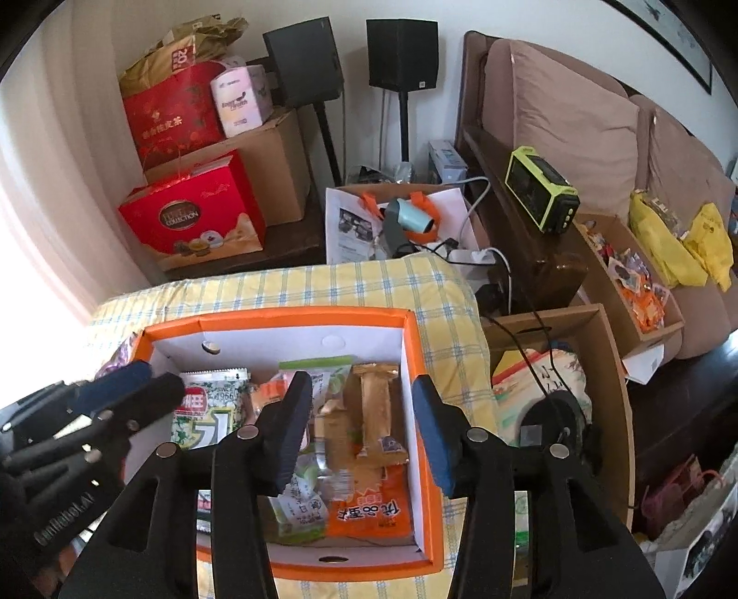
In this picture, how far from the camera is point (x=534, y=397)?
37.0 cm

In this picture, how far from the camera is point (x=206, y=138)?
49.1 cm

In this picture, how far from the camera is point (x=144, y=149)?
45.6 cm

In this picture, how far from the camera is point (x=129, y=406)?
8.7 cm

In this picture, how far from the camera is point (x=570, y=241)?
36.1 cm

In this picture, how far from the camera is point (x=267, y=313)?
21.7 cm

